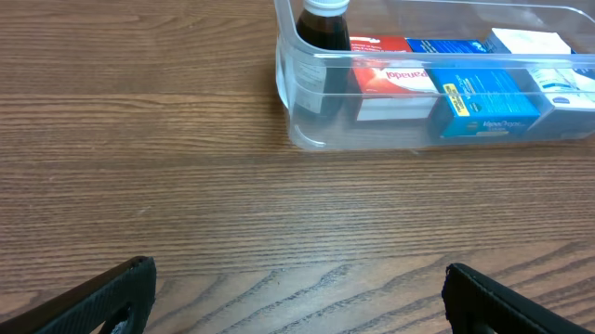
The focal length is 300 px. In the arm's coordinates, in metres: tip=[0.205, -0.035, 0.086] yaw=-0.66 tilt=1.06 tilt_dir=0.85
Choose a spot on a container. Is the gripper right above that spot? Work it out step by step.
Container: pixel (307, 121)
Spot straight below the gripper: (276, 319)
Error right in the image ≈ 0.014 m
Error up in the image ≈ 0.124 m
Image right, in the arm's axes = (cos(yaw), sin(yaw)) = (cos(-0.66), sin(-0.66)) = (0.790, -0.613)
Image up, in the arm's axes = (-sin(yaw), cos(yaw)) = (0.613, 0.790)
Move = error right × image right + error up × image up = 0.014 × (0.790, -0.613) + 0.124 × (0.613, 0.790) = (0.087, 0.089) m
Goal = tip + move = (0.205, -0.035) + (0.087, 0.089) = (0.292, 0.054) m
Distance to move = √(0.087² + 0.089²) = 0.124 m
Lined up (within 0.02 m)? 0.124 ≥ 0.02, so no
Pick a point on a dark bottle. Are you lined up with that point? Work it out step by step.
Dark bottle: pixel (323, 26)
Spot straight below the gripper: (276, 319)
Error right in the image ≈ 0.018 m
Error up in the image ≈ 0.165 m
Image right, in the arm's axes = (cos(yaw), sin(yaw)) = (cos(-0.66), sin(-0.66)) = (0.790, -0.613)
Image up, in the arm's axes = (-sin(yaw), cos(yaw)) = (0.613, 0.790)
Move = error right × image right + error up × image up = 0.018 × (0.790, -0.613) + 0.165 × (0.613, 0.790) = (0.115, 0.119) m
Goal = tip + move = (0.205, -0.035) + (0.115, 0.119) = (0.320, 0.084) m
Distance to move = √(0.115² + 0.119²) = 0.165 m
Lined up (within 0.02 m)? 0.165 ≥ 0.02, so no
